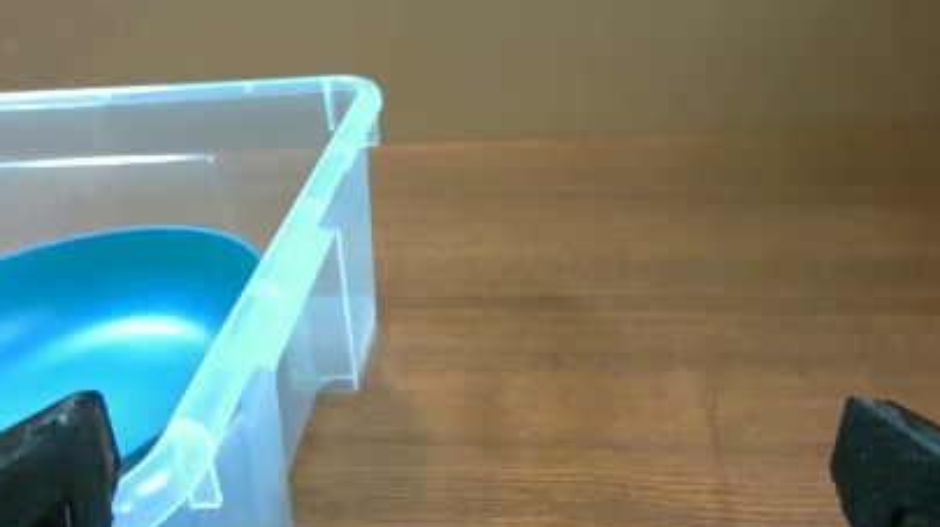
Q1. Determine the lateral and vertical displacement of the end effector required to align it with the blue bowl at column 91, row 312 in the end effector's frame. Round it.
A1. 20 cm left, then 16 cm down.

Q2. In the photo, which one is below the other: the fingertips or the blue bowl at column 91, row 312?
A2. The fingertips.

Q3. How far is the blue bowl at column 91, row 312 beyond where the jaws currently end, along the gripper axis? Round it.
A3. 23 cm.

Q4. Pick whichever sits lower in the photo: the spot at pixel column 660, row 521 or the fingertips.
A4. The spot at pixel column 660, row 521.

